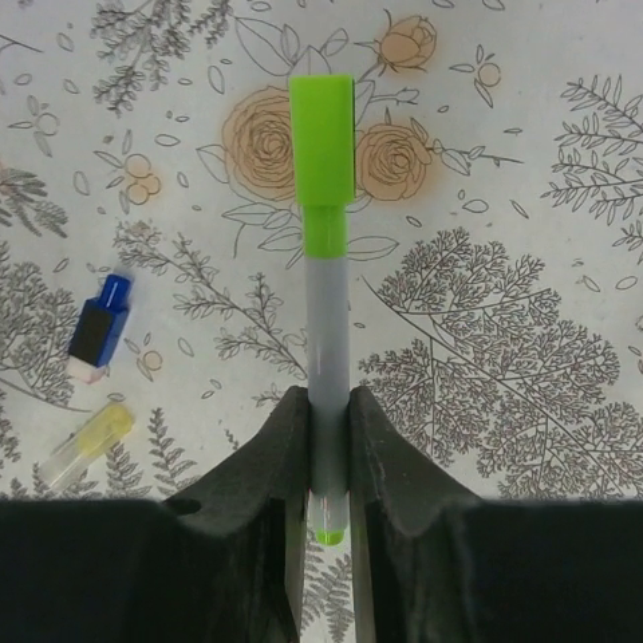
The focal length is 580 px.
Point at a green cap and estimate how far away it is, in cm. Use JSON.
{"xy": [320, 93], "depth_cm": 10.5}
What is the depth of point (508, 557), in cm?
3.2
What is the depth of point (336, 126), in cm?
10.7
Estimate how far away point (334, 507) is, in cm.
13.0
